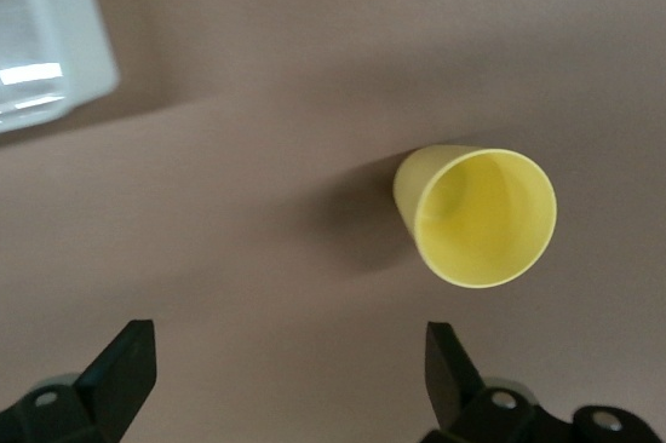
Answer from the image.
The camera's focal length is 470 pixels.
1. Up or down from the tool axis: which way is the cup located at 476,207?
Up.
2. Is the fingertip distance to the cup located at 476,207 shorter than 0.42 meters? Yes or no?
Yes.
